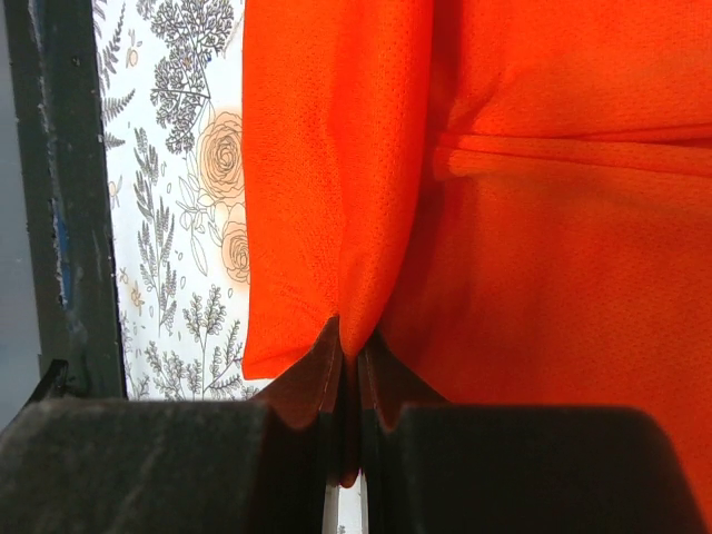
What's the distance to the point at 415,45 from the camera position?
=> 104 mm, roughly.
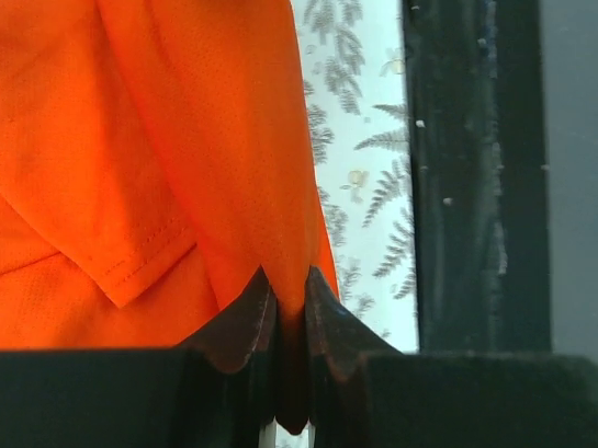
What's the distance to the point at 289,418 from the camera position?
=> 107 mm, roughly.
